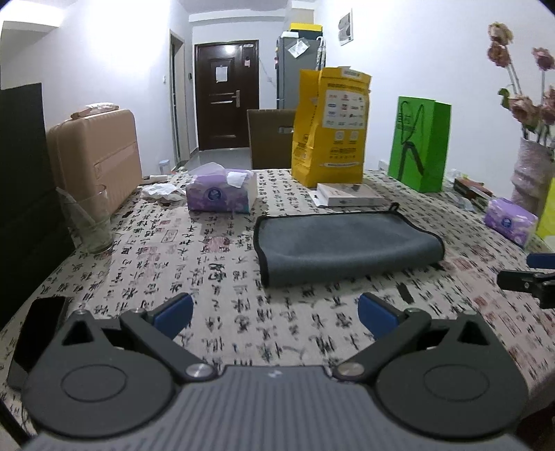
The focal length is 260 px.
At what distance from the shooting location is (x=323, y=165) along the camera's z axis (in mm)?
621

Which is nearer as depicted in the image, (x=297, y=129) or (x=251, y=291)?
(x=251, y=291)

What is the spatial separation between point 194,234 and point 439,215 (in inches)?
21.07

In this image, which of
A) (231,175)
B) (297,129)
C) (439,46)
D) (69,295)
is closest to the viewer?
(69,295)

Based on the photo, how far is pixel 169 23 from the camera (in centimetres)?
243.4

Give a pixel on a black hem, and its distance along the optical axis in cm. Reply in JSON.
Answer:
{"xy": [263, 263], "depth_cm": 32.7}

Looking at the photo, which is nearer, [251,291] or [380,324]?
[380,324]

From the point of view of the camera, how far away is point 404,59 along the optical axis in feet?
3.73

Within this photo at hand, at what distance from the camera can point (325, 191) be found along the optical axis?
56.7cm

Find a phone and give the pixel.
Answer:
[38,333]

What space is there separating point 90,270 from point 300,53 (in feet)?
10.50

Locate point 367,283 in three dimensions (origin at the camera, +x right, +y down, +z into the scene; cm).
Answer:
(12.4, 6.9, 33.3)

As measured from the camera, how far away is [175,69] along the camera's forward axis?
10.706 ft

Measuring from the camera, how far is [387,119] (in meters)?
1.51

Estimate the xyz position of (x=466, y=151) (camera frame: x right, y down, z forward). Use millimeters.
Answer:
(807, -341, 842)

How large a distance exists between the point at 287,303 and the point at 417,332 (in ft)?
0.78

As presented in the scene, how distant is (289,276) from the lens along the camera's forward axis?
0.32 meters

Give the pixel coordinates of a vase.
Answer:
[531, 173]

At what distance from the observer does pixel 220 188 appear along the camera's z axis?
0.49 meters

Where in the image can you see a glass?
(88,222)

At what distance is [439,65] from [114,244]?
143.8 centimetres
